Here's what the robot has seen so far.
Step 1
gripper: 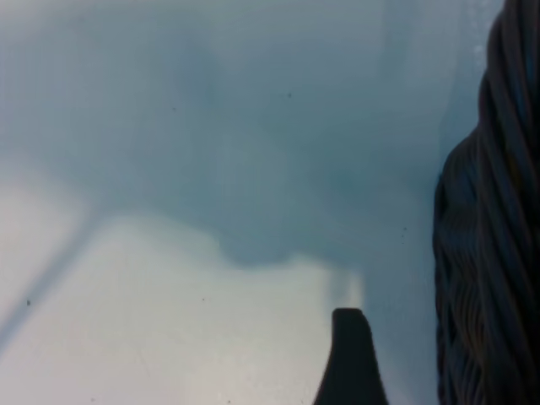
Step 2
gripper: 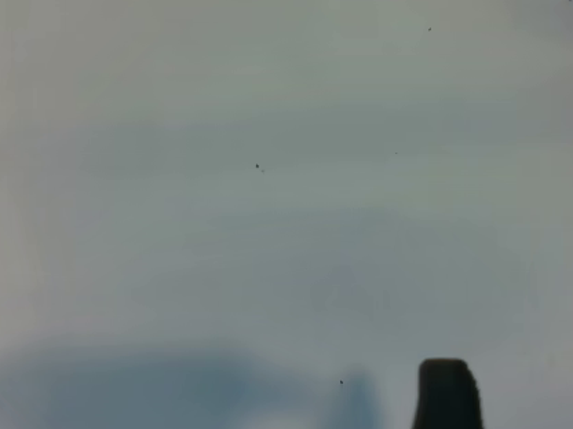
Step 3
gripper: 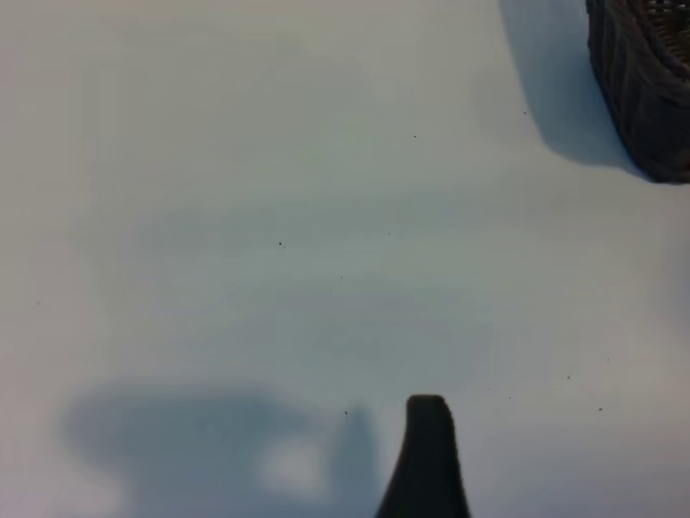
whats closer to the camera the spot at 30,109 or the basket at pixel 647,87 The basket at pixel 647,87 is nearer the lens.
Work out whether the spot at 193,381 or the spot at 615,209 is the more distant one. The spot at 615,209, by depth.
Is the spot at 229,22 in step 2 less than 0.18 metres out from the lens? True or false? False.
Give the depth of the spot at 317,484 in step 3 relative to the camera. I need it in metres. I'd say 0.260 metres.
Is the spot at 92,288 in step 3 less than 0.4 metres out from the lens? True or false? True.
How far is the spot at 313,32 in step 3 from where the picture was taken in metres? Around 0.400 metres.
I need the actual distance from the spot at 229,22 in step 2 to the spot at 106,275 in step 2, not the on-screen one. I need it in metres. That's roughly 0.138 metres.
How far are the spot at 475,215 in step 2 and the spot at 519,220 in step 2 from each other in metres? Looks like 0.019 metres.
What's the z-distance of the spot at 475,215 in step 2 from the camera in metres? 0.300 metres from the camera.
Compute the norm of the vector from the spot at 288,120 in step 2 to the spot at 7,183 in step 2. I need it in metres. Close to 0.127 metres.
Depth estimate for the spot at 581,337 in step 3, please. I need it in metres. About 0.292 metres from the camera.
